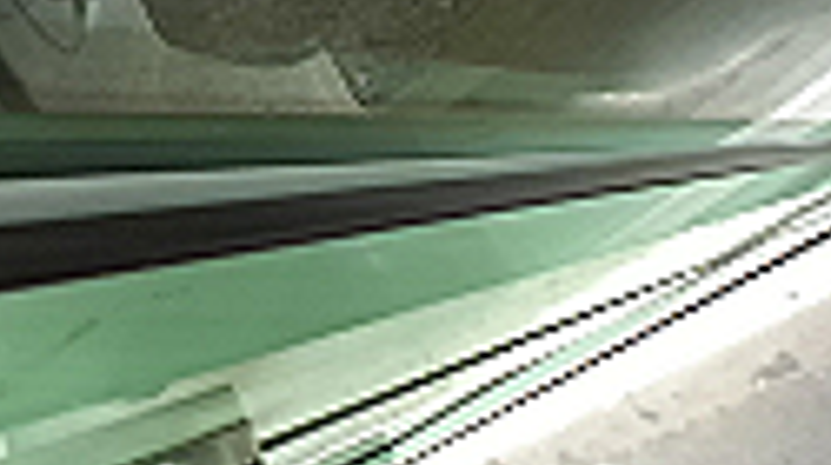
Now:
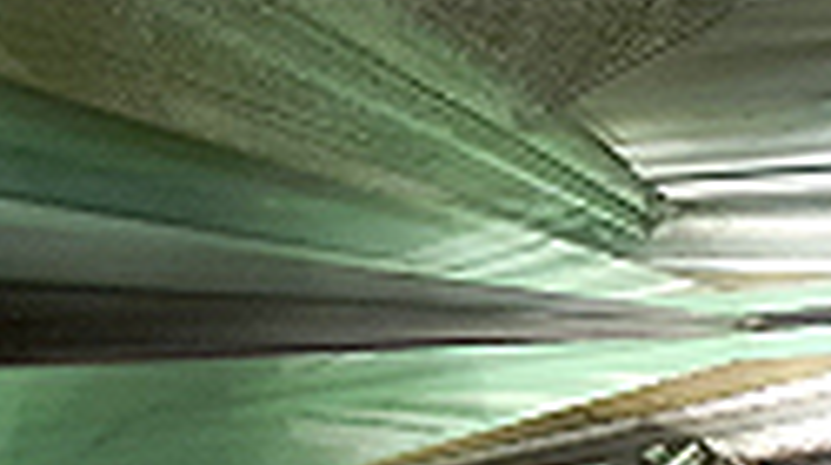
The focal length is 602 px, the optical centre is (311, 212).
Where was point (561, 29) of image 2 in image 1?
out of view
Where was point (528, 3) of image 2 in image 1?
out of view
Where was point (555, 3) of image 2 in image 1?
out of view
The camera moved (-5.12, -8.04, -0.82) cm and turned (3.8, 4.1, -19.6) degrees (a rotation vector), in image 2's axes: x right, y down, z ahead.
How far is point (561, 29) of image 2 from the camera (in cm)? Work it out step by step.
Same point in image 1: out of view, so can't triangulate
Depth by eye ≈ 94.8 cm
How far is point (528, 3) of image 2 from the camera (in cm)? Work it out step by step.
Same point in image 1: out of view, so can't triangulate
Depth by eye ≈ 95.1 cm
